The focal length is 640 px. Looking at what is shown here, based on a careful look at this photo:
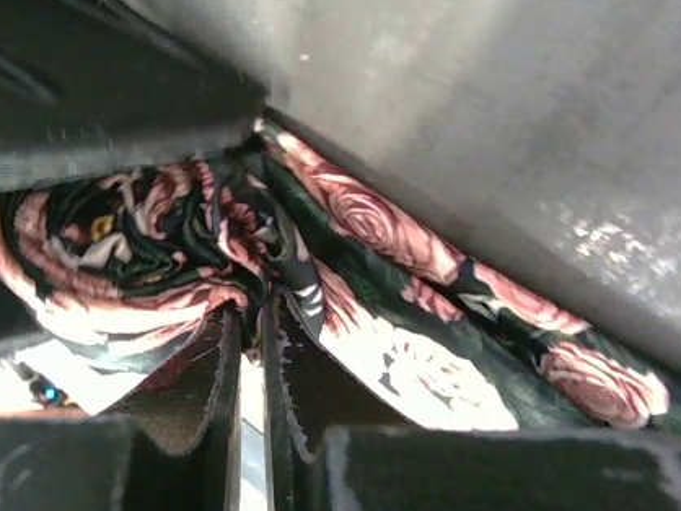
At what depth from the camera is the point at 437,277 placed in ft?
0.39

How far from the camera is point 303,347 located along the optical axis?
4.09 inches

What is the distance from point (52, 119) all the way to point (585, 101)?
0.246 feet

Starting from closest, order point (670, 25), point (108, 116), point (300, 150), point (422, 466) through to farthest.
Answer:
point (422, 466)
point (670, 25)
point (108, 116)
point (300, 150)

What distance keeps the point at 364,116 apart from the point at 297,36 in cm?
1.7

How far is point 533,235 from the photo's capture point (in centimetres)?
10.3

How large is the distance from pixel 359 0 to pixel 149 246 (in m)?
0.07

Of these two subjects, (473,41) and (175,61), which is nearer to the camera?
(473,41)

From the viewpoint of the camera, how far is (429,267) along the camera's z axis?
11.8cm

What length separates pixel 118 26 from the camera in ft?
0.35

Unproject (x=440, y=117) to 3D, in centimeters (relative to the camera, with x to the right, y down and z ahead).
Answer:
(1.5, -2.1, 9.6)

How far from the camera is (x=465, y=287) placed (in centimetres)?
11.6

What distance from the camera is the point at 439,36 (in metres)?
0.09

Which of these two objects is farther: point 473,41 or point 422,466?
point 473,41

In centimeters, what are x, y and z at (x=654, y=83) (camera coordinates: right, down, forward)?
(3.5, -1.9, 7.4)

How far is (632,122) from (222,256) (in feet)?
0.26

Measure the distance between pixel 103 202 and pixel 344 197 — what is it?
54mm

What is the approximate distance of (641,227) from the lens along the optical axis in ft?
0.30

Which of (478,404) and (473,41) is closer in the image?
(473,41)

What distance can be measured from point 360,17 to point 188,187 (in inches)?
2.31

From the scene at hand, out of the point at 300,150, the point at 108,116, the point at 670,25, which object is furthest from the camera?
the point at 300,150

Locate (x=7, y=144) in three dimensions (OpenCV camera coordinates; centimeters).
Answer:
(-4.9, -1.6, 8.8)

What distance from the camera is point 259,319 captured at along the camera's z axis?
123 millimetres
